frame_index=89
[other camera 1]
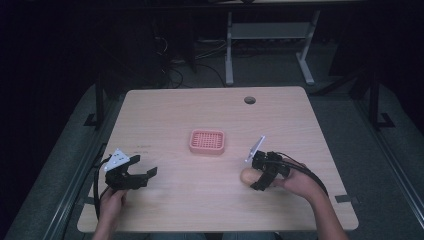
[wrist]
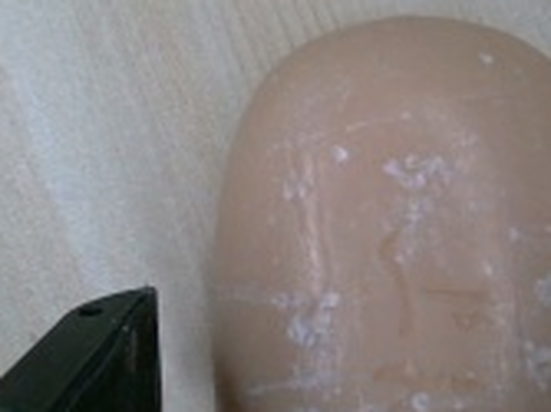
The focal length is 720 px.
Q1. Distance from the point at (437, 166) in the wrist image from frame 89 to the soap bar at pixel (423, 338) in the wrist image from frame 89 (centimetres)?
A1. about 2.2cm

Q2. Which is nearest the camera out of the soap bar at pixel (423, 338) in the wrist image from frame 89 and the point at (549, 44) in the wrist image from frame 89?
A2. the soap bar at pixel (423, 338) in the wrist image from frame 89

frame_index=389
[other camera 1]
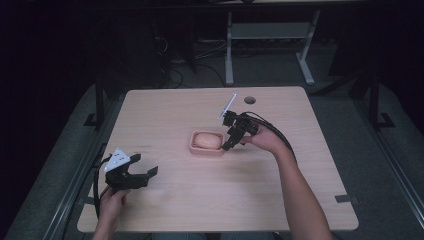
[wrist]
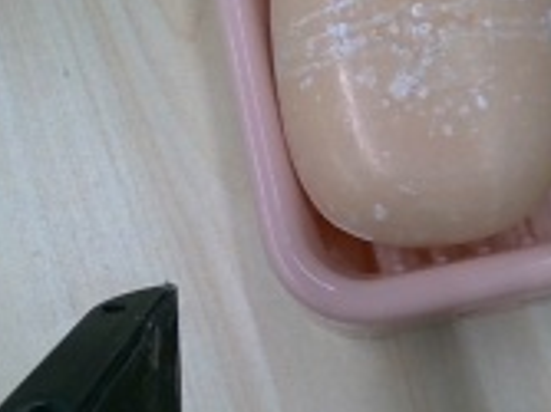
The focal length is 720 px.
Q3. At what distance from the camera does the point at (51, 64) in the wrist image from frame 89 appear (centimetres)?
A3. about 12.6cm

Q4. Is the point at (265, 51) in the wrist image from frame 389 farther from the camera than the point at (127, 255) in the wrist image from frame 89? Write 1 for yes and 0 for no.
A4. 1

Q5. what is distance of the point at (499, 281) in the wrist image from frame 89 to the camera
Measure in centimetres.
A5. about 9.0cm

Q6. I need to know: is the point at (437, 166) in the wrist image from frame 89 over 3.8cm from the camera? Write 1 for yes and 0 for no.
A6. 1

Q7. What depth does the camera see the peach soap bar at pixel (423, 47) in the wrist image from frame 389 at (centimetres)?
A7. about 12.9cm

